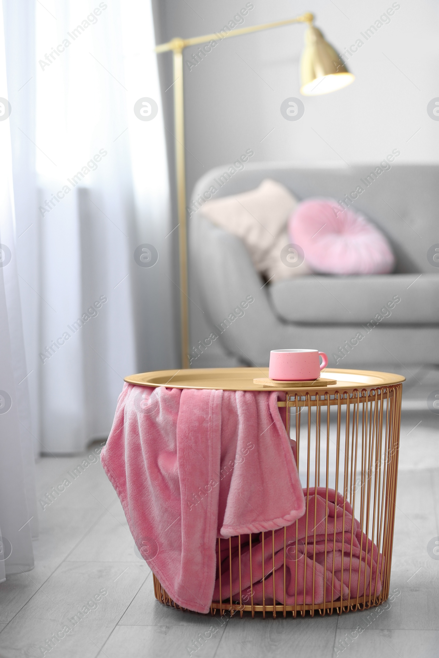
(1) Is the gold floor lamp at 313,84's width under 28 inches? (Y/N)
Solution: Y
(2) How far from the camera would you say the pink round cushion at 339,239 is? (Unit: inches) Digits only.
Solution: 125.5
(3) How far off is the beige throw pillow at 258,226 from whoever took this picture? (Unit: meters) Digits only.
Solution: 3.221
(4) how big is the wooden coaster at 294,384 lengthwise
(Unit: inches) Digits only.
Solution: 5.4
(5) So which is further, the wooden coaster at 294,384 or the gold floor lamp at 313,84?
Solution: gold floor lamp
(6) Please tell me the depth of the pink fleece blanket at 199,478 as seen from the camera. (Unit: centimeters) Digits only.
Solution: 159.2
